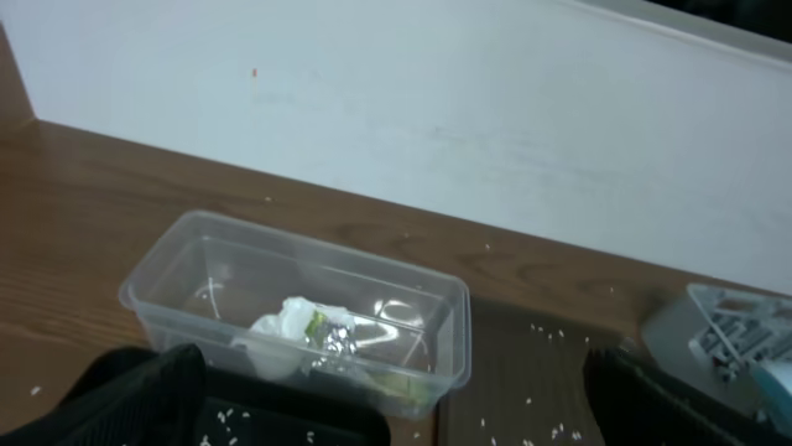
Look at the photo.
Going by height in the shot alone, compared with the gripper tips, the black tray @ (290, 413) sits lower.
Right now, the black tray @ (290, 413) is 13.4 in from the gripper tips.
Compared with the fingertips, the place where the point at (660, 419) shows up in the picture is lower.
